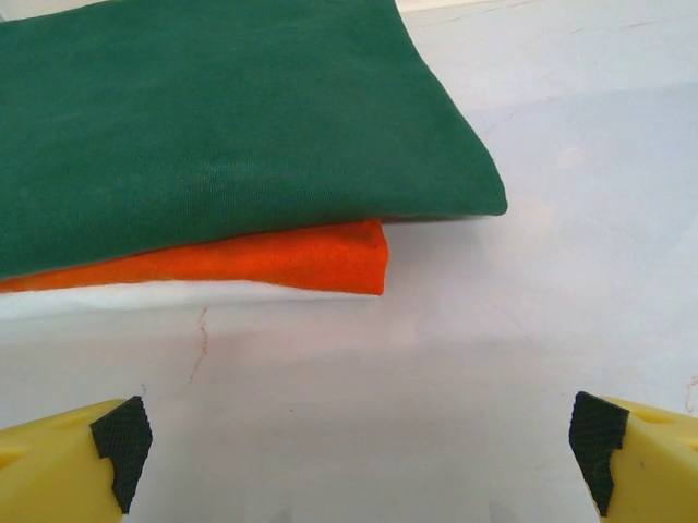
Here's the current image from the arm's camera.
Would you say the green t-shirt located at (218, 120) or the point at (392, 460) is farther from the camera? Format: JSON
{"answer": "green t-shirt located at (218, 120)"}
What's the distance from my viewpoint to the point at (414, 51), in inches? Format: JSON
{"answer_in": 9.0}
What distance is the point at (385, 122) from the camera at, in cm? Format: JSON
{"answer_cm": 18.6}
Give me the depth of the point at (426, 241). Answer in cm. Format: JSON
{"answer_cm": 20.0}
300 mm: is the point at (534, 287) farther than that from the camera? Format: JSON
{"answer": false}
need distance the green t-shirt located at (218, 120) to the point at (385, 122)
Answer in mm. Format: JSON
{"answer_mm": 70}
